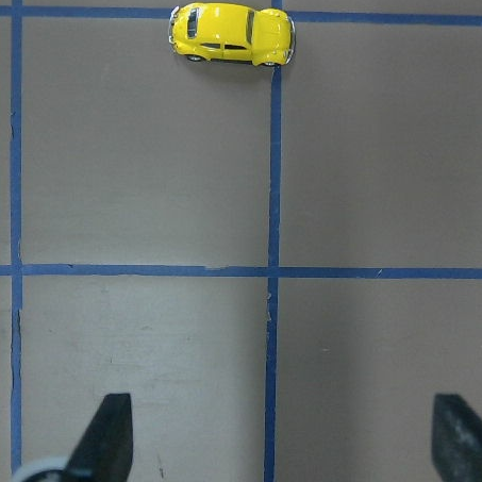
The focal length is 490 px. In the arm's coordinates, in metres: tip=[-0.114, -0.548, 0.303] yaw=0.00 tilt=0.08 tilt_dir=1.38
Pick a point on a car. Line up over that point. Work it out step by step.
Car: pixel (227, 32)
Spot straight below the gripper: (249, 279)
Offset right in the image ≈ -0.018 m
Offset up in the image ≈ 0.218 m
Image right, in the arm's axes = (cos(yaw), sin(yaw)) = (cos(0.00), sin(0.00)) = (1.000, 0.000)
Image up, in the arm's axes = (-sin(yaw), cos(yaw)) = (0.000, 1.000)
Move = offset right · image right + offset up · image up = -0.018 · (1.000, 0.000) + 0.218 · (0.000, 1.000) = (-0.018, 0.218) m
Target = tip + move = (-0.114, -0.548) + (-0.018, 0.218) = (-0.132, -0.330) m
Distance to move = √((-0.018)² + 0.218²) = 0.219 m
Already lined up (within 0.02 m)? 0.219 ≥ 0.02, so no
